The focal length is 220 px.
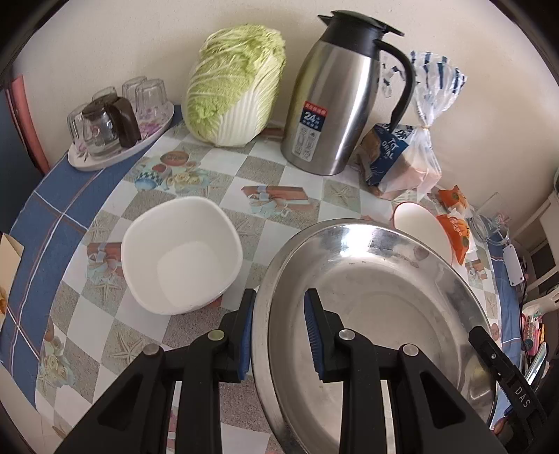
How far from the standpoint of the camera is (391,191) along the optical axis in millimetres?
313

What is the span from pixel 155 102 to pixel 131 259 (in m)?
0.367

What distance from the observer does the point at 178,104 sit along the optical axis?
41.0cm

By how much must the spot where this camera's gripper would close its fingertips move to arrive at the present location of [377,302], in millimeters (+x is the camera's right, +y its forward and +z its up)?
(79, 23, -16)

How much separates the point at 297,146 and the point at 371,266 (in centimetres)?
22.9

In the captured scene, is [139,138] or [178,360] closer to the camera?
[178,360]

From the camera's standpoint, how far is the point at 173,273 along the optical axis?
218 mm

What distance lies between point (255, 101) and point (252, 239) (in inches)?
7.60

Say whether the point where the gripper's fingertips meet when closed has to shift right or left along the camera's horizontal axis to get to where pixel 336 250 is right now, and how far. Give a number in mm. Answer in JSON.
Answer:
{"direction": "right", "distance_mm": 46}

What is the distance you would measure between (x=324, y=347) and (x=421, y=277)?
15.7 cm

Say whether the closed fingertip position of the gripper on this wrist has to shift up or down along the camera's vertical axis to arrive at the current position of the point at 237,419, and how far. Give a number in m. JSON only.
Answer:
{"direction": "down", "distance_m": 0.140}

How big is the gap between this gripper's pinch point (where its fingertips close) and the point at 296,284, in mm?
18

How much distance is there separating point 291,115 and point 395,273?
0.876 feet

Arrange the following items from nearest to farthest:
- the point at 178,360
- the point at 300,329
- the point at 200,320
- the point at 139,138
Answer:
the point at 178,360 → the point at 300,329 → the point at 200,320 → the point at 139,138

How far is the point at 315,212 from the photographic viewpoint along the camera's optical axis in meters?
0.294

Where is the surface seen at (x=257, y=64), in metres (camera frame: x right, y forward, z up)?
(-0.027, 0.202, 0.221)

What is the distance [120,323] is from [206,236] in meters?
0.144

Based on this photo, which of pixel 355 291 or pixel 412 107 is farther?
pixel 412 107

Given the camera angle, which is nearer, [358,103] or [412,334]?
[412,334]

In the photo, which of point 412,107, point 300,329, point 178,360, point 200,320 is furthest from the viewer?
point 412,107

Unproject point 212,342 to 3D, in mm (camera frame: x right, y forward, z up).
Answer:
(-25, 70, -38)

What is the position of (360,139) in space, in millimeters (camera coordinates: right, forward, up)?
(163, 375, 202)

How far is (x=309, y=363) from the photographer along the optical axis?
0.126 metres

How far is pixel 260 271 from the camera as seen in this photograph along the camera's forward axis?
9.38 inches

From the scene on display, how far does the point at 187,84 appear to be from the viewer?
0.230m

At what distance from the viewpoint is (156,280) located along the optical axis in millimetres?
209

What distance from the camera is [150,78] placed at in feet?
1.118
